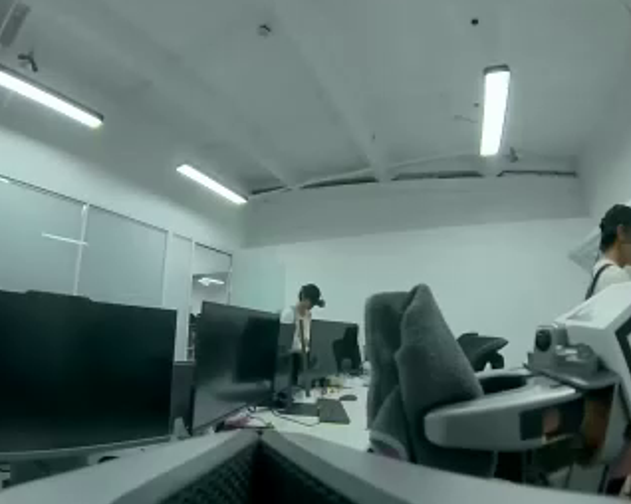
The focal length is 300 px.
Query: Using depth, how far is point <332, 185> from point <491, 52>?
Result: 9.8 feet.
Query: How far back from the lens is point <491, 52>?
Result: 7.6 feet.
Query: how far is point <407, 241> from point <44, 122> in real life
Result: 15.3 feet.
